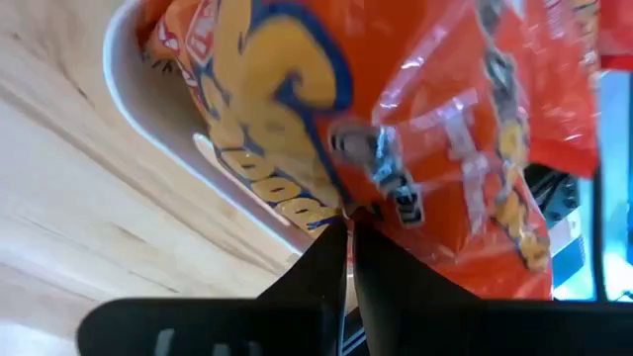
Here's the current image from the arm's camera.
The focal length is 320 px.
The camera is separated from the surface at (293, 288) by 0.062 metres.
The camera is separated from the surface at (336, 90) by 0.076 metres.
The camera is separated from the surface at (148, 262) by 0.196 metres.
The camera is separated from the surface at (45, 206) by 0.158 metres.
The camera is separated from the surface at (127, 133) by 0.155 metres.
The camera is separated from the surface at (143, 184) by 0.171 metres.
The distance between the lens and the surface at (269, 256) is 0.229 metres.
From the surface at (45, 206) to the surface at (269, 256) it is 0.129 metres.
